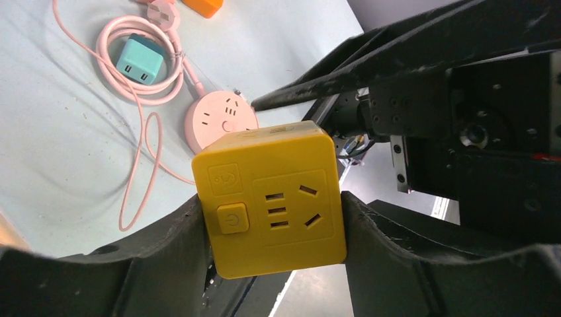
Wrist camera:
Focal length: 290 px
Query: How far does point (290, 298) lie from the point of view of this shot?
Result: I'd say 468 millimetres.
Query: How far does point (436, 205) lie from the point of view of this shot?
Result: I'd say 859 millimetres.
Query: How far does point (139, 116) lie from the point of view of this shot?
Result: I'd say 347 millimetres.
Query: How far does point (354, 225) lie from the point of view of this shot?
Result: I'd say 114 millimetres.
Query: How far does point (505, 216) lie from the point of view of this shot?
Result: I'd say 129 millimetres.
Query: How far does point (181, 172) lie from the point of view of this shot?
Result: I'd say 374 millimetres.
